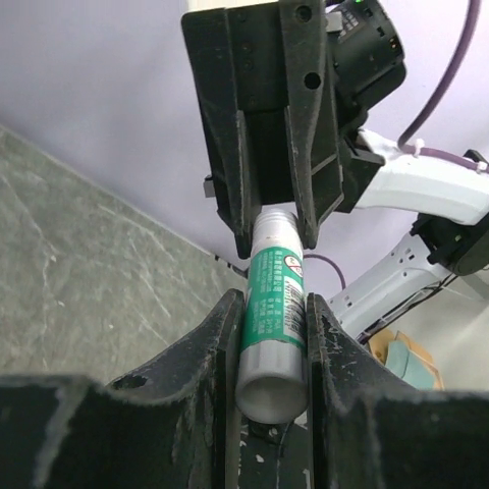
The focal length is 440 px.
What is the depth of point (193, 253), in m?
0.81
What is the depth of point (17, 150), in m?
0.68
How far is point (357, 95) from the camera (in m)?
0.32
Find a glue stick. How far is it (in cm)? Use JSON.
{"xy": [271, 377], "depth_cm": 7.8}
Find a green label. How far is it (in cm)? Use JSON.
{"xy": [276, 297], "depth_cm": 12.8}
